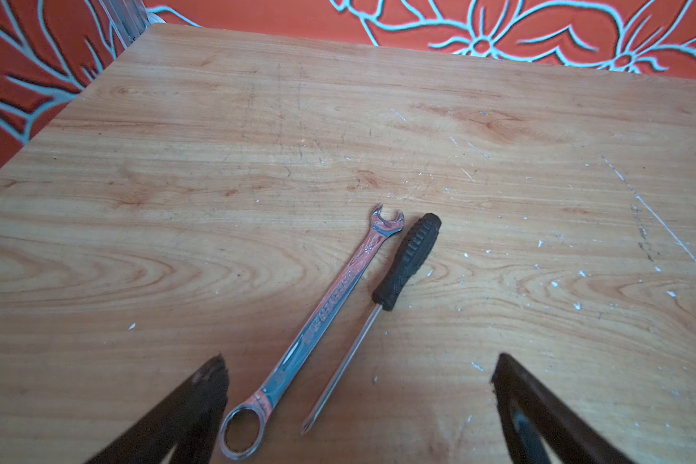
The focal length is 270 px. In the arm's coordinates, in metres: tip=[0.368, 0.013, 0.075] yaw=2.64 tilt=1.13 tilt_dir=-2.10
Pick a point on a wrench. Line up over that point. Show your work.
Wrench: at (332, 314)
Going straight down, the gripper lands at: (347, 395)
Gap right in the image ≈ -0.010 m
Gap up in the image ≈ 0.040 m
Image right, in the arm's axes = (cos(yaw), sin(yaw)) = (cos(2.64), sin(2.64)) = (-0.877, 0.481)
Image up, in the arm's axes = (-sin(yaw), cos(yaw)) = (-0.481, -0.877)
Move = gap right × image right + gap up × image up = -0.010 × (-0.877, 0.481) + 0.040 × (-0.481, -0.877) = (-0.010, -0.040) m
New position = tip + move = (0.368, 0.013) + (-0.010, -0.040) = (0.358, -0.027) m
Length of the move = √((-0.010)² + (-0.040)²) = 0.041 m
Lined up before the move (within 0.02 m)? 0.041 ≥ 0.02, so no
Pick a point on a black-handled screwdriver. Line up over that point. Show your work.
Black-handled screwdriver: at (406, 261)
Going straight down, the gripper lands at: (347, 395)
Gap right in the image ≈ 0.038 m
Gap up in the image ≈ 0.070 m
Image right, in the arm's axes = (cos(yaw), sin(yaw)) = (cos(2.64), sin(2.64)) = (-0.877, 0.481)
Image up, in the arm's axes = (-sin(yaw), cos(yaw)) = (-0.481, -0.877)
Move = gap right × image right + gap up × image up = 0.038 × (-0.877, 0.481) + 0.070 × (-0.481, -0.877) = (-0.067, -0.043) m
New position = tip + move = (0.368, 0.013) + (-0.067, -0.043) = (0.301, -0.030) m
Length of the move = √((-0.067)² + (-0.043)²) = 0.080 m
Lined up before the move (within 0.02 m)? 0.080 ≥ 0.02, so no
